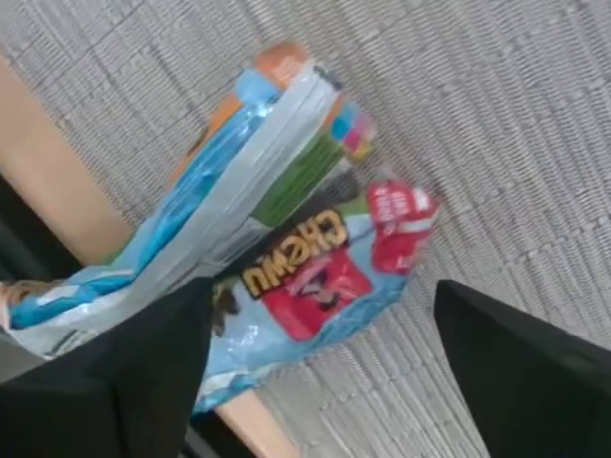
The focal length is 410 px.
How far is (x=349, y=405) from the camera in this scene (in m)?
0.144

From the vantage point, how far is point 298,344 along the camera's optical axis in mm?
112

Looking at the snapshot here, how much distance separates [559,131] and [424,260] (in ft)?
0.158

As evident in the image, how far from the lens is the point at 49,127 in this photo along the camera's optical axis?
0.123 meters

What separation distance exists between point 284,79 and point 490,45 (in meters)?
0.052

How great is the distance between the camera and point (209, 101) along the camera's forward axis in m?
0.114

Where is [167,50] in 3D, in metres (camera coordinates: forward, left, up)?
(0.111, 0.038, 0.050)

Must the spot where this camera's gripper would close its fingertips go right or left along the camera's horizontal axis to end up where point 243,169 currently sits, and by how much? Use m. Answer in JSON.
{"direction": "left", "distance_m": 0.020}

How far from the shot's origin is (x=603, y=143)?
0.107 meters

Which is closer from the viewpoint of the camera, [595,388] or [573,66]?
[595,388]

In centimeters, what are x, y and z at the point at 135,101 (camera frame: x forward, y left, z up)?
(11.7, 5.0, 3.7)

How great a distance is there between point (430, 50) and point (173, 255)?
84 millimetres

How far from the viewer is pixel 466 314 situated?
0.289 ft

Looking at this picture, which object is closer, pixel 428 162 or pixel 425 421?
pixel 428 162

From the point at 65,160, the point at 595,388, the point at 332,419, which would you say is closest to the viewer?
the point at 595,388

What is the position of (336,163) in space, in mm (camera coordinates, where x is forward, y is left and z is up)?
(104, -8, 17)

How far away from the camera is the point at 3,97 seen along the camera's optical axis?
4.77 inches

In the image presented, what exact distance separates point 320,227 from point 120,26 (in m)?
0.079

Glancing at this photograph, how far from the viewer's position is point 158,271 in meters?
0.107

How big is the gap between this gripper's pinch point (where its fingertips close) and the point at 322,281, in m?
0.007

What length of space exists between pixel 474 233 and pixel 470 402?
0.048 m

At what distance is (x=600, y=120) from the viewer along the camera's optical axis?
10.5 centimetres

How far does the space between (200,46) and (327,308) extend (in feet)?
0.258

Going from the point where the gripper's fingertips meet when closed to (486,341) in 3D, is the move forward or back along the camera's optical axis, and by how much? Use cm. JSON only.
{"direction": "back", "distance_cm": 2.8}

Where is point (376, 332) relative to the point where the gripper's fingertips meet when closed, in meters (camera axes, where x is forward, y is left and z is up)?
(0.023, -0.017, -0.015)

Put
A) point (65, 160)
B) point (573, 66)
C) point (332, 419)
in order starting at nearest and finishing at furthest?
point (573, 66)
point (65, 160)
point (332, 419)

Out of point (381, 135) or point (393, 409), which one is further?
point (393, 409)
